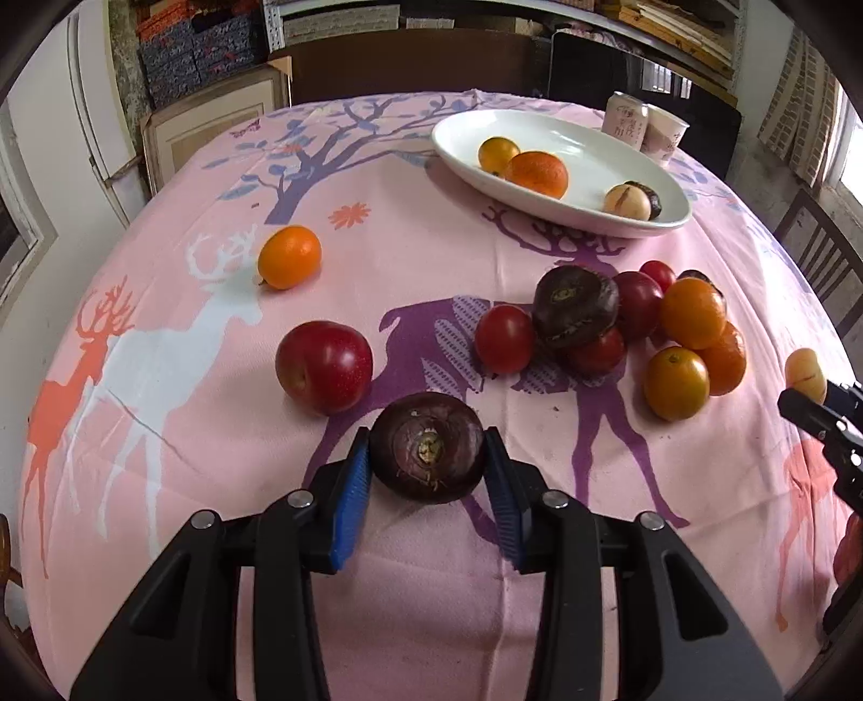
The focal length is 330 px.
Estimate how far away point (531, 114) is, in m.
0.315
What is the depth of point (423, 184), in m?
0.252
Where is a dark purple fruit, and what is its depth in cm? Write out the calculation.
Position in the image: (426, 439)
Edge pixels: (369, 446), (480, 448)
Size in pixels = √((480 − 369)² + (448 − 446)²) = 111 px
Physical size ≈ 3.8 cm
Depth = focal length × physical size / size in pixels = 330 × 3.8 / 111 = 11.3 cm
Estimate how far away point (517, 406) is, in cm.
14.7
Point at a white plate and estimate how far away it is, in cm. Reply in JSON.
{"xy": [600, 162], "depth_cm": 29.8}
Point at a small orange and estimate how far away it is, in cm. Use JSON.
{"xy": [289, 259], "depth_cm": 17.2}
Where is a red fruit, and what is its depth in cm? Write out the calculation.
Position in the image: (322, 358)
Edge pixels: (306, 407), (341, 324)
Size in pixels = √((341 − 306)² + (407 − 324)²) = 90 px
Physical size ≈ 3.6 cm
Depth = focal length × physical size / size in pixels = 330 × 3.6 / 90 = 13.2 cm
